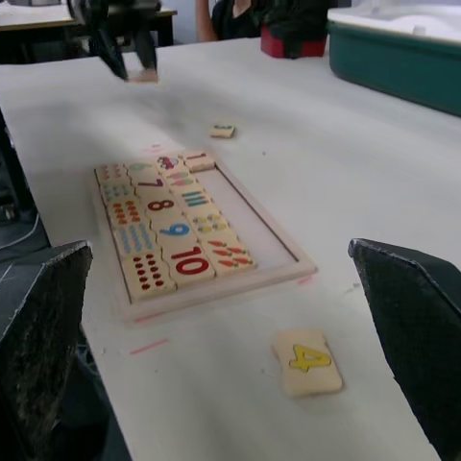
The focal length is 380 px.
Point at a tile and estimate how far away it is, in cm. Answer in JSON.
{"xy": [145, 271], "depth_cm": 24.2}
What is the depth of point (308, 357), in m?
0.191
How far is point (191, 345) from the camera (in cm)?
20.2
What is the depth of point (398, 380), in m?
0.081
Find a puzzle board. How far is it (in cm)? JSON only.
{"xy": [195, 240], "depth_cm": 26.7}
